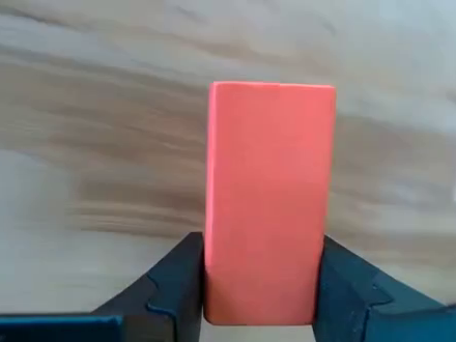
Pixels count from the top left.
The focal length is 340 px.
What is the depth value of the red bar block? Answer in centimetres. Answer in JSON.

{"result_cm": 8}

open gripper how much for the red bar block? Answer in centimetres. Answer in JSON.

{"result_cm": 3}

Estimate the actual length of the red bar block. Answer in centimetres. Answer in JSON.

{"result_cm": 6}

